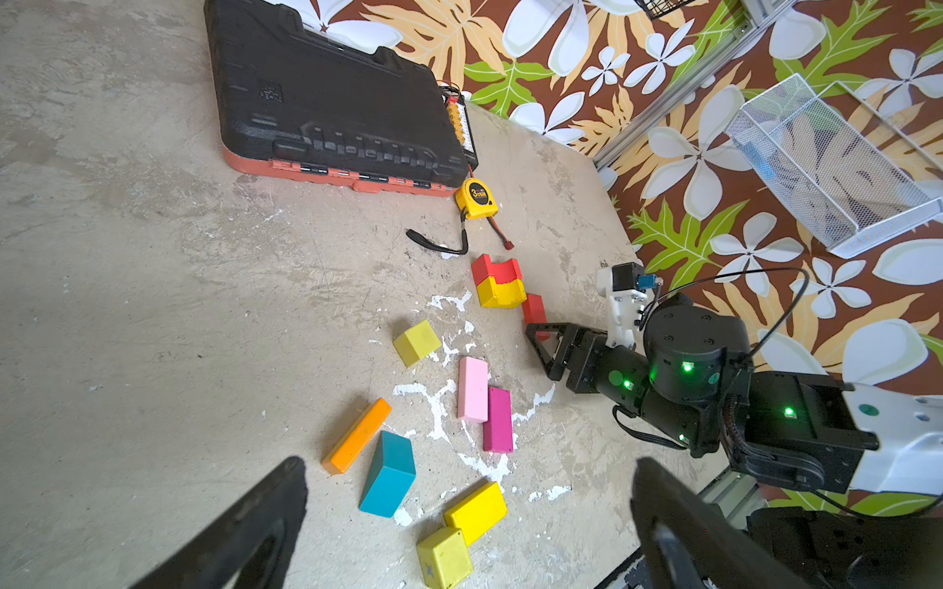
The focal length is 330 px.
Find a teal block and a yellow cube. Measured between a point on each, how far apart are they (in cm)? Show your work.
Teal block: pixel (391, 477), depth ≈ 26.1 cm
Yellow cube: pixel (443, 548), depth ≈ 25.8 cm
Difference in the image plane ≈ 6.6 cm
Depth difference = 26.1 - 25.8 = 0.3 cm
Total distance = sqrt(difference in the image plane^2 + depth difference^2) = sqrt(6.6^2 + 0.3^2) = 6.6 cm
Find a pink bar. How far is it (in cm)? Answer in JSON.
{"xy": [499, 434], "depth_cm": 34.6}
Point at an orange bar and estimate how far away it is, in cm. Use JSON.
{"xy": [361, 432], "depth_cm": 25.8}
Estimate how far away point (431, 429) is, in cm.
32.3
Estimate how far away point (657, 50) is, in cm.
67.8
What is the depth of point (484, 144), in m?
0.599
